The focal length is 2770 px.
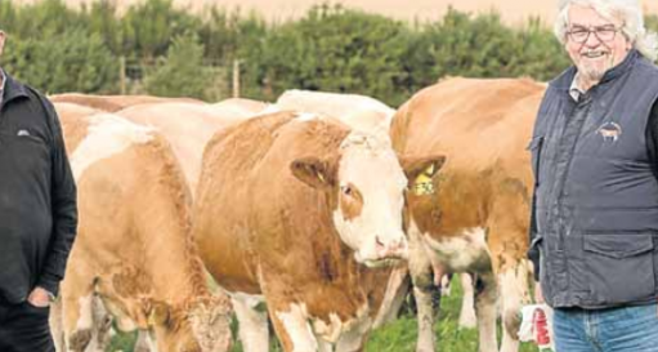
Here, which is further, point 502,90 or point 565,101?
point 502,90

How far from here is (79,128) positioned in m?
18.4

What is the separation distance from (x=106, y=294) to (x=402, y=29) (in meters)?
32.3

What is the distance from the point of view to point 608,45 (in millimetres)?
9789

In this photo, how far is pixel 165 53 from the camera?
52.3m

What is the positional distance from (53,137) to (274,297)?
5.62 meters

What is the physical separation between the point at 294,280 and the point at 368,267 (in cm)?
54

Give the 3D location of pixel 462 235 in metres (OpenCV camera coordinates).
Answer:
(0.96, 0.43, 19.89)

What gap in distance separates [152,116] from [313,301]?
27.1ft

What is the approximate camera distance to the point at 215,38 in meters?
53.6

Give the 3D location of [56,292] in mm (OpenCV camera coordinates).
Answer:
(-1085, 461, 10987)

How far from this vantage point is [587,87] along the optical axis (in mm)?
9957

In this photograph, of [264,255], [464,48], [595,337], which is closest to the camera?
[595,337]

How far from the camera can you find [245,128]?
18.8 meters

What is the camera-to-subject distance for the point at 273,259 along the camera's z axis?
16.5 m

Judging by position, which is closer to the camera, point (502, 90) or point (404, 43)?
point (502, 90)

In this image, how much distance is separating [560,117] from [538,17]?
146 ft

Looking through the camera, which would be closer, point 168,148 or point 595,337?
point 595,337

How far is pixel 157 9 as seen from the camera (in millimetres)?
53384

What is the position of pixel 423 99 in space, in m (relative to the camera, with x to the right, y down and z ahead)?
(0.77, -0.62, 22.66)

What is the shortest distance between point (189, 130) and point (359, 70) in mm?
24462

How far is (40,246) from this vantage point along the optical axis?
1081 cm

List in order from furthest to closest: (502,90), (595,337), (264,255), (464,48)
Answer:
1. (464,48)
2. (502,90)
3. (264,255)
4. (595,337)
